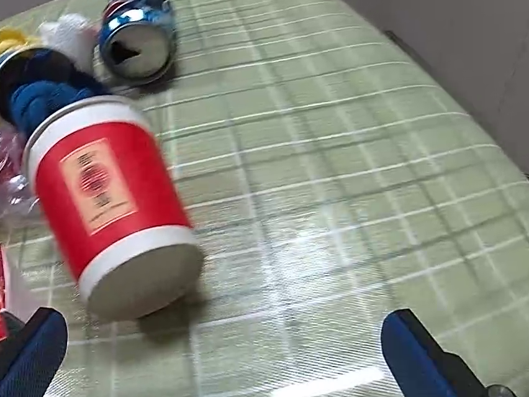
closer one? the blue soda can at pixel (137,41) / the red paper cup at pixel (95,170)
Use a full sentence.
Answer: The blue soda can at pixel (137,41) and the red paper cup at pixel (95,170) differ in depth, and the closer of them is the red paper cup.
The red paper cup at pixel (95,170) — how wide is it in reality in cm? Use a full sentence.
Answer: The width of the red paper cup at pixel (95,170) is 5.3 centimeters.
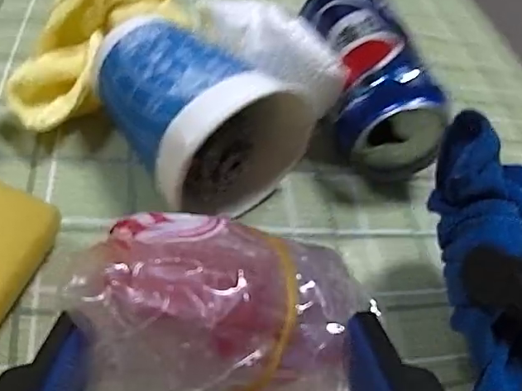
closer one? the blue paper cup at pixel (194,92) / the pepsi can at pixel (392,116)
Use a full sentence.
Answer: The blue paper cup at pixel (194,92) and the pepsi can at pixel (392,116) differ in depth, and the closer of them is the blue paper cup.
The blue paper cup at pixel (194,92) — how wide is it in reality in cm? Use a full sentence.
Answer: The width of the blue paper cup at pixel (194,92) is 6.1 centimeters.
